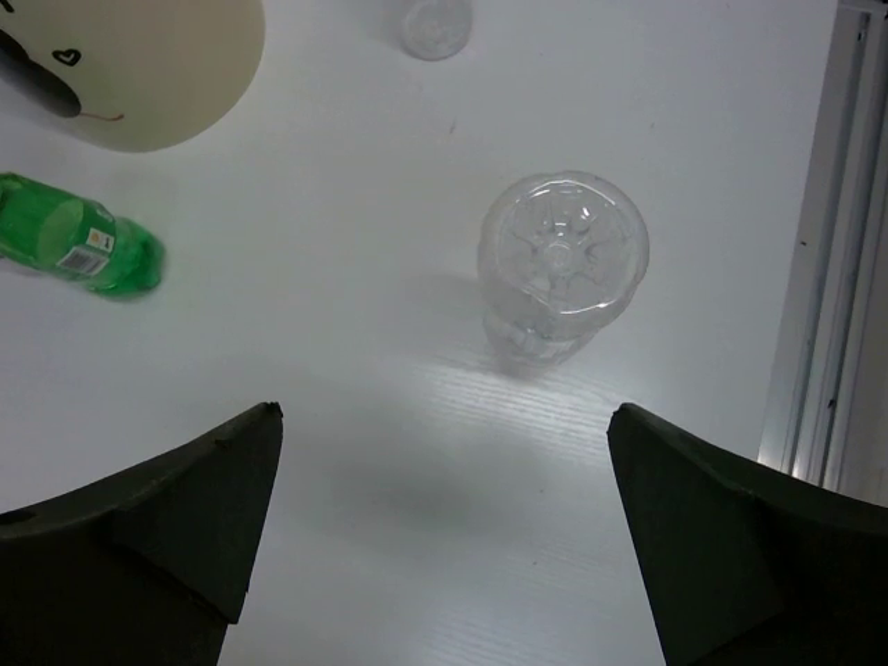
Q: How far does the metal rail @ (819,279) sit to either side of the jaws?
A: Close to 27.5 cm right.
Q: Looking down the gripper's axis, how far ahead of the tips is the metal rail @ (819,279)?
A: Roughly 21.2 cm.
